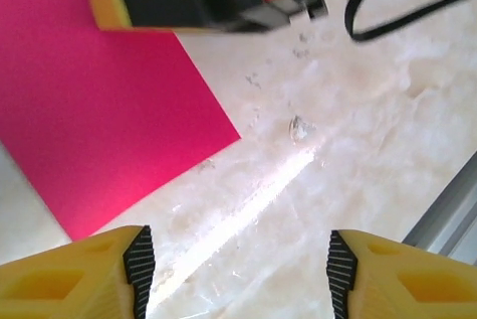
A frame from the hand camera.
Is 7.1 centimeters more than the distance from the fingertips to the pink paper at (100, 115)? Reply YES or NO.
NO

